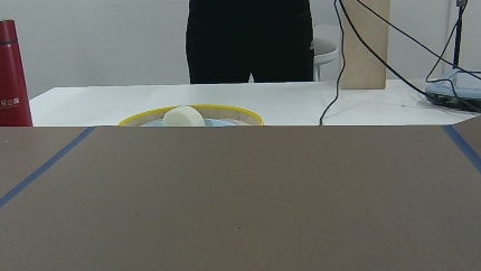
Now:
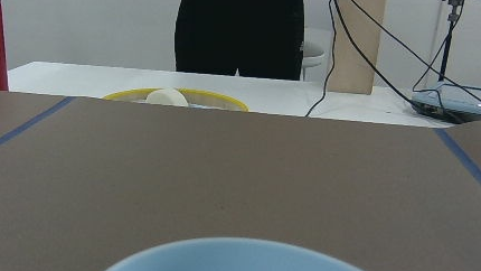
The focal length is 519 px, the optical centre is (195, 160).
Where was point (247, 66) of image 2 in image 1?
[262, 68]
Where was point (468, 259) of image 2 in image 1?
[473, 259]
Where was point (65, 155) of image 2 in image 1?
[91, 187]
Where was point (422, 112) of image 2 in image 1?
[437, 103]
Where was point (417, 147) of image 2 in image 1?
[426, 147]
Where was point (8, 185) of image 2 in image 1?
[41, 222]
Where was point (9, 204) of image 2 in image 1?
[44, 241]
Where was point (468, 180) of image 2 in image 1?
[475, 178]
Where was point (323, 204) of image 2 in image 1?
[335, 215]
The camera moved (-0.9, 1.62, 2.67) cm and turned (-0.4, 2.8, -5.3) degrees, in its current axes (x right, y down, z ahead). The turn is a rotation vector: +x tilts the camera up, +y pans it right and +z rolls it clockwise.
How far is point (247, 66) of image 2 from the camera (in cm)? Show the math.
Same point in image 1: (262, 68)
Lens distortion: small
Without the rotation = (262, 68) rotated by (0.4, -2.8, 5.3) degrees = (245, 70)
Disparity in y = 70 - 66 = 4 px, too small to triangulate
Depth by eye ≈ 157.8 cm
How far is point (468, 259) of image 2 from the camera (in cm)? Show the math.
Same point in image 1: (473, 259)
Lens distortion: small
Without the rotation = (473, 259) rotated by (0.4, -2.8, 5.3) degrees = (431, 276)
Disparity in x = 431 - 468 = -37 px
Pixels from centre = 431 - 195 = 236 px
Depth = (focal length × move right - pixels from centre × move ahead) / disparity = (519 × (-0.9) - 236 × 2.67) / (-37) = (-467.1 - 630.12) / (-37) = -1097.22 / (-37) = 29.7 cm
